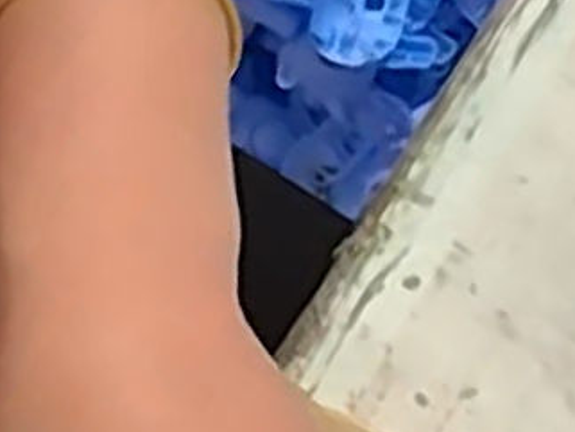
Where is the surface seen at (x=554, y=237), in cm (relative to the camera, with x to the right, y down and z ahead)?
(7.6, 0.6, 35.9)

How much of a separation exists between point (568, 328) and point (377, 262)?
0.06 meters

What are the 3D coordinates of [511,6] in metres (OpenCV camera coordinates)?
(0.067, -0.062, 0.378)

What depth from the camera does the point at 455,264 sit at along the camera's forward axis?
356 millimetres

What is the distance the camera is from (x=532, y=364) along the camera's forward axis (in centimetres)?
34.9

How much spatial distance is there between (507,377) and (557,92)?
0.09 metres

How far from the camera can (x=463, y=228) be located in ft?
1.18

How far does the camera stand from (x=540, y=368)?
349mm

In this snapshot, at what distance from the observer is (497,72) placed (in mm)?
370

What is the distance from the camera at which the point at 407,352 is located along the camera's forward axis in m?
0.35

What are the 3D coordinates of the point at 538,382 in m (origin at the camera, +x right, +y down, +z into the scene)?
(0.069, 0.046, 0.348)

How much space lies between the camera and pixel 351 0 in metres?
0.91

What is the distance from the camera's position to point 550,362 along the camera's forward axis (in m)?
0.35

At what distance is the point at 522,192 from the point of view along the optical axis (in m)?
0.36
